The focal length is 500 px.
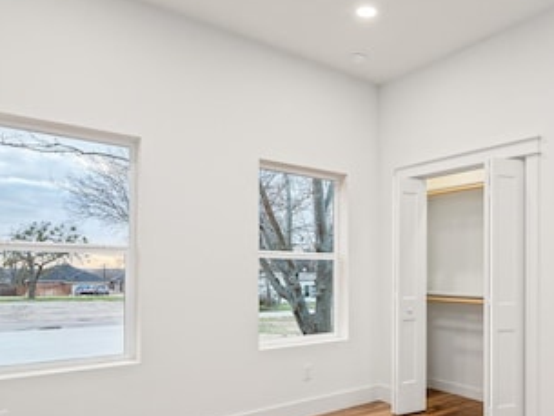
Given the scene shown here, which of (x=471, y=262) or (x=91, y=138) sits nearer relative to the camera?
(x=91, y=138)

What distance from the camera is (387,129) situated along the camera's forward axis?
4.87m

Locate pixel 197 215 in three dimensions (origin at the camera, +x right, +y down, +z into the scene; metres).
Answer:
(-0.55, 0.08, 3.92)

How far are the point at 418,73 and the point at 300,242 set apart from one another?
1.88 meters

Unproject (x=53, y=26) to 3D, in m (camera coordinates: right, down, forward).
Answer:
(-1.32, -1.08, 3.60)

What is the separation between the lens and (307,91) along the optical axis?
15.1ft

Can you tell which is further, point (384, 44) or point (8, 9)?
point (384, 44)

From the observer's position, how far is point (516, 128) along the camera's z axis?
3573 mm

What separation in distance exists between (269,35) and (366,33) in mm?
762

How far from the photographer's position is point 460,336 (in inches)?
189

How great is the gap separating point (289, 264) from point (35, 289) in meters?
1.90

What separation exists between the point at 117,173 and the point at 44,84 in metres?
0.66

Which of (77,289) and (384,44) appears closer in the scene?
(77,289)

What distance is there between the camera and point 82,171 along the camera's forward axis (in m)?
3.70

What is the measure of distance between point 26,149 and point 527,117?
3.37 meters

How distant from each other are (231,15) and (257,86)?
1.82 feet

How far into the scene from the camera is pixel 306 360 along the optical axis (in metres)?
4.27

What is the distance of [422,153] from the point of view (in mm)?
4413

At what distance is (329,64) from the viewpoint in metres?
4.69

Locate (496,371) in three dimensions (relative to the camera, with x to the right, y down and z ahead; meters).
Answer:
(1.62, 1.20, 3.33)

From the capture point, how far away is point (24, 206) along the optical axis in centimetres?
348
